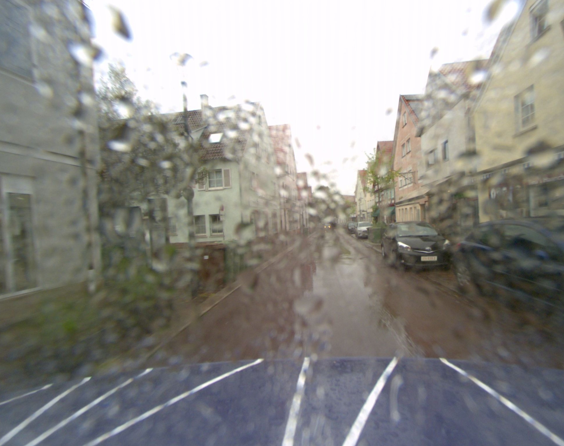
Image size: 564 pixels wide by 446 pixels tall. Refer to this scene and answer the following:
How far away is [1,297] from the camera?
5.70 metres

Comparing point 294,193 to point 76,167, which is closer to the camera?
point 76,167

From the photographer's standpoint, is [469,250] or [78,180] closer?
[469,250]

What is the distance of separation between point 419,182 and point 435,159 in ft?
11.6

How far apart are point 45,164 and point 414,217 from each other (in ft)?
81.5

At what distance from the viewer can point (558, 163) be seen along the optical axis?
23.2ft

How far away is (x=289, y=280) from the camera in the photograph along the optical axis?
7980 millimetres

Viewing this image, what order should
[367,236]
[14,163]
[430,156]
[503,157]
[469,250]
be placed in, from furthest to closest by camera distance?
[367,236] → [430,156] → [503,157] → [14,163] → [469,250]

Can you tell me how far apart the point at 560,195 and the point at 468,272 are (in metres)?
5.93

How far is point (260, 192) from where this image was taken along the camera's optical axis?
21.3m

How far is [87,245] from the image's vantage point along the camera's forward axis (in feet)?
20.5

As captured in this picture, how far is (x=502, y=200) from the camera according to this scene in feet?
34.7

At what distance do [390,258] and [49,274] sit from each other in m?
9.50

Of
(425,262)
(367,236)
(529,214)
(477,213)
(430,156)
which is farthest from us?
(367,236)

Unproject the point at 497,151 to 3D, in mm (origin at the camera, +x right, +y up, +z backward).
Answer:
(9262, 3057, -10368)

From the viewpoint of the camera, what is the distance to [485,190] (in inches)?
451

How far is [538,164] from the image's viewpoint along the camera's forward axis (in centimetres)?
778

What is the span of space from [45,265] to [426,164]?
20509 millimetres

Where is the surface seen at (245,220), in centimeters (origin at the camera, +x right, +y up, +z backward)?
(-228, 15, -1803)

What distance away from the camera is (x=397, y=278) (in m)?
7.20

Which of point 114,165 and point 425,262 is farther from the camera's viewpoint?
point 114,165

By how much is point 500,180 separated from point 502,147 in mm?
1387

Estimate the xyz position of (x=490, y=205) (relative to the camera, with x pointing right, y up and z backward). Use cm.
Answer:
(958, 79, -1111)
